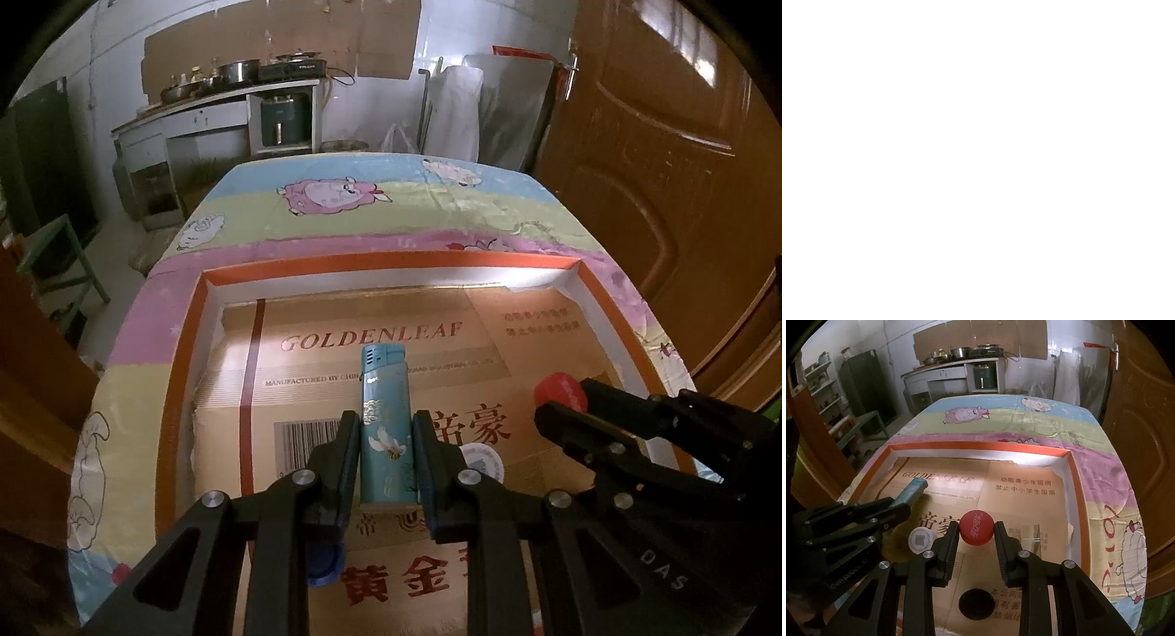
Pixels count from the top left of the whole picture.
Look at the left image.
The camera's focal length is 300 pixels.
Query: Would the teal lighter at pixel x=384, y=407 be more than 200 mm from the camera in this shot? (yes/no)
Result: no
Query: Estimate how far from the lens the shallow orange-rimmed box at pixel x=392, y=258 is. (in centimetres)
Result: Roughly 19.2 cm from the viewpoint.
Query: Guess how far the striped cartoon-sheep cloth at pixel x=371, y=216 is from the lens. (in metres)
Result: Estimated at 0.282 m.
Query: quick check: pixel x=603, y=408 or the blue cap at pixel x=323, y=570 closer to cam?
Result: The blue cap at pixel x=323, y=570 is closest.
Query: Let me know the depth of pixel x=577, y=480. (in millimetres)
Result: Depth: 133 mm.
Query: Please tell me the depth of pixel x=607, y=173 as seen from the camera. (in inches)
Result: It's roughly 20.5 in from the lens.
